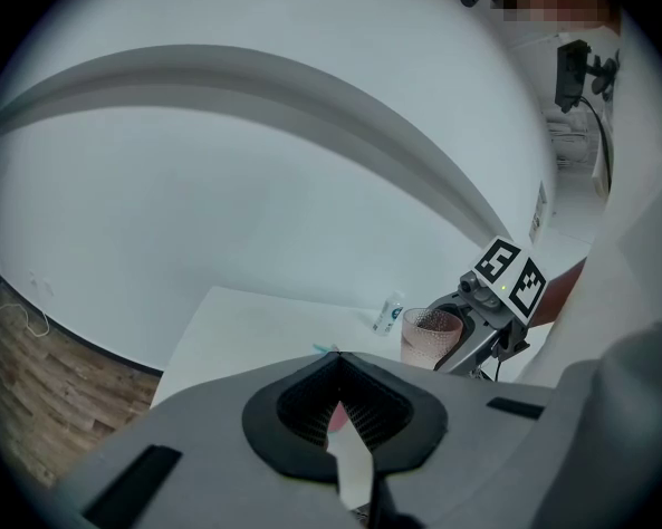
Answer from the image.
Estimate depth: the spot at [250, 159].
Roughly 48.6 centimetres.
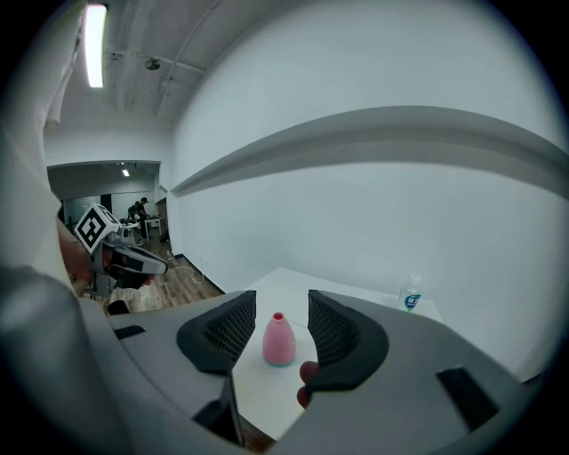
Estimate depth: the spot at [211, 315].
Roughly 6.1 centimetres.
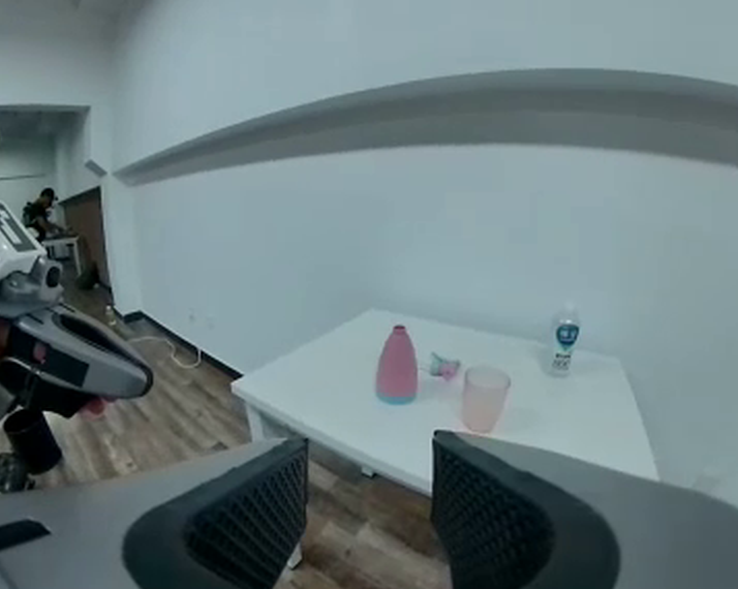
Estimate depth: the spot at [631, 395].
Roughly 58.4 centimetres.
